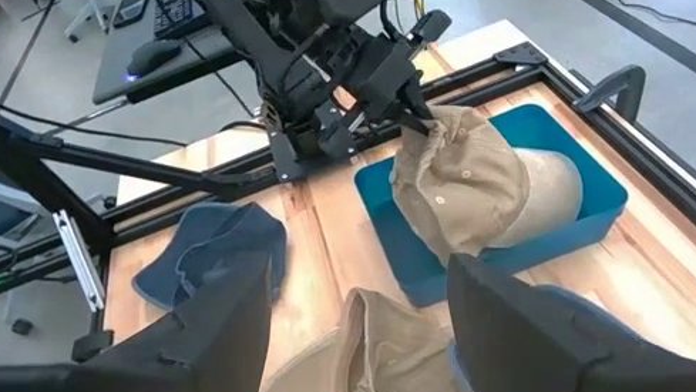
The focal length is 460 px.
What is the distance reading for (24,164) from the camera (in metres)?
0.580

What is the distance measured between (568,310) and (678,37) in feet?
7.954

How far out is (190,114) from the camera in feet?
8.286

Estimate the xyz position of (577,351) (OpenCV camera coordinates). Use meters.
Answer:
(0.031, 0.021, 0.065)

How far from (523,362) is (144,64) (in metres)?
1.025

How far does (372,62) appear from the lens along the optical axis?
1.412 feet

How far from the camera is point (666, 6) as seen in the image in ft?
7.007

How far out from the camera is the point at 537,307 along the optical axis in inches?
3.12

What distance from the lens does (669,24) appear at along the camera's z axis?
2.052 m

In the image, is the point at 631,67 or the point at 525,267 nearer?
the point at 525,267

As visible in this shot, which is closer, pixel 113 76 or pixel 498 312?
pixel 498 312

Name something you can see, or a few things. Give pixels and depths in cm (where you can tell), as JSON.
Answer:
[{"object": "blue bin", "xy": [587, 213]}, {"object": "denim-blue hat", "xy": [211, 258], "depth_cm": 62.2}]

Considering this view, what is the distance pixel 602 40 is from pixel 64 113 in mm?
3203

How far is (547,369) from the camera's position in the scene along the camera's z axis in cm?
7.1

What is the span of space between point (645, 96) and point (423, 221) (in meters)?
1.729

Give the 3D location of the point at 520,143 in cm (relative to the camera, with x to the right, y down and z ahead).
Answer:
(22.8, -7.0, 62.7)

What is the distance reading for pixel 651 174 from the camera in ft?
1.857
